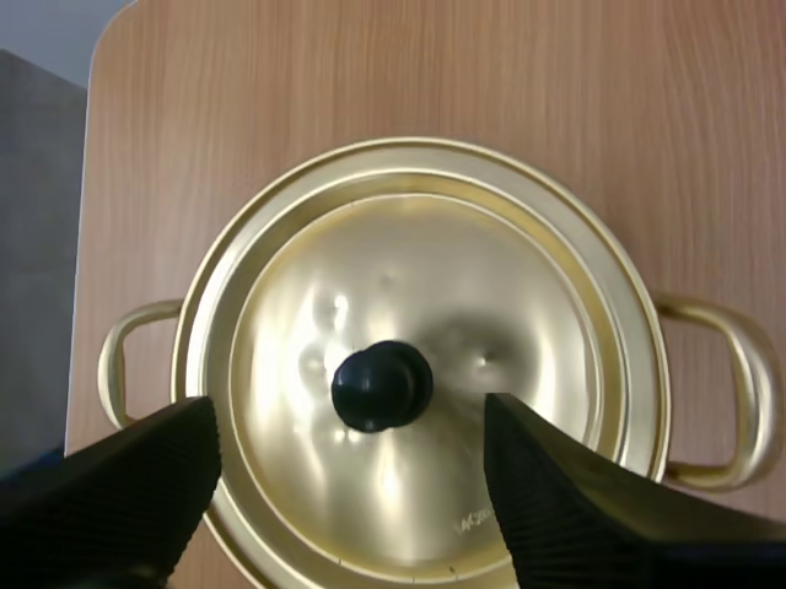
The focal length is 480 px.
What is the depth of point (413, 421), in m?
0.149
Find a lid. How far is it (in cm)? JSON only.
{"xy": [493, 282], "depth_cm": 15.8}
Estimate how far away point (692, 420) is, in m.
0.203
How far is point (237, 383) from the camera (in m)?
0.181
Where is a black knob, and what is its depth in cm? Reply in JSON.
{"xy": [381, 385], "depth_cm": 13.4}
